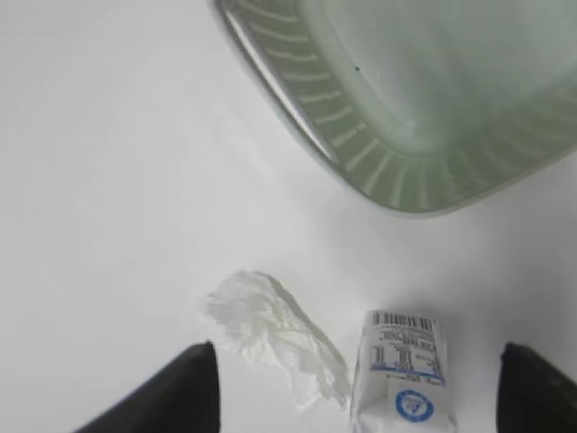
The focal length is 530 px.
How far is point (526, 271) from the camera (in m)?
0.282
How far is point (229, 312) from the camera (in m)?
0.270
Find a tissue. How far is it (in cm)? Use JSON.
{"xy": [259, 322], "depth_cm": 27.6}
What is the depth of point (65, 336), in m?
0.320
